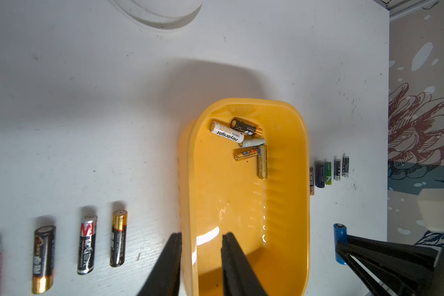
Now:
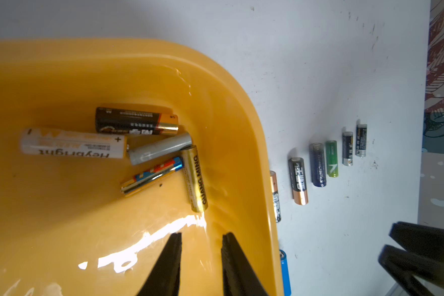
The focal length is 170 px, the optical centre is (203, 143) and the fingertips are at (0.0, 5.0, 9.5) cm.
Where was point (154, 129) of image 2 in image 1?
[253, 132]
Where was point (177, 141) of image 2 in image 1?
[260, 141]
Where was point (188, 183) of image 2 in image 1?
[260, 163]
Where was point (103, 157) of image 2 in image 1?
[234, 140]
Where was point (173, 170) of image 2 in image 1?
[256, 154]
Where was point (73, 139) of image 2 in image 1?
[228, 130]
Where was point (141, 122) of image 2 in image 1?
[250, 128]
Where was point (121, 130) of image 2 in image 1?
[242, 130]
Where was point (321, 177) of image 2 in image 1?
[322, 181]
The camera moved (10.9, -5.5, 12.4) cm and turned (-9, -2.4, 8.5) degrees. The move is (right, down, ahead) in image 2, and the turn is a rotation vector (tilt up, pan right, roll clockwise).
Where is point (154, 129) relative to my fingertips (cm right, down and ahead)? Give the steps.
Same point in image 1: (253, 132)
Lens distortion: small
Without the rotation = (253, 132) rotated by (9, 2.4, -8.5) degrees = (258, 96)
Parallax in x = 258 − 154 = 104 px
Pixels from centre = 258 − 203 = 55 px
Depth = (focal length × move right − pixels from centre × move ahead) / parallax = (170 × 10.9 − 55 × 12.4) / 104 = (1853 − 682) / 104 = 1171 / 104 = 11.3 cm
Right of the camera = (x − centre x) × depth / focal length = (154 − 203) × 11.3 / 170 = -3.3 cm
Down from the camera = (y − centre y) × depth / focal length = (129 − 143) × 11.3 / 170 = -0.9 cm
From the fingertips = (right, down, depth) − fingertips = (-3.3, -0.9, 11.3) − (0.0, 5.0, 9.5) = (-3.3, -5.9, 1.8) cm
Between the fingers? no
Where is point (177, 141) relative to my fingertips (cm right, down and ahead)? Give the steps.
Same point in image 1: (260, 141)
Lens distortion: small
Without the rotation = (260, 141) rotated by (9, 2.4, -8.5) degrees = (266, 105)
Parallax in x = 266 − 177 = 89 px
Pixels from centre = 266 − 203 = 63 px
Depth = (focal length × move right − pixels from centre × move ahead) / parallax = (170 × 10.9 − 63 × 12.4) / 89 = (1853 − 781.2) / 89 = 1071.8 / 89 = 12.0 cm
Right of the camera = (x − centre x) × depth / focal length = (177 − 203) × 12.0 / 170 = -1.8 cm
Down from the camera = (y − centre y) × depth / focal length = (141 − 143) × 12.0 / 170 = -0.1 cm
From the fingertips = (right, down, depth) − fingertips = (-1.8, -0.1, 12.0) − (0.0, 5.0, 9.5) = (-1.8, -5.1, 2.5) cm
Between the fingers? no
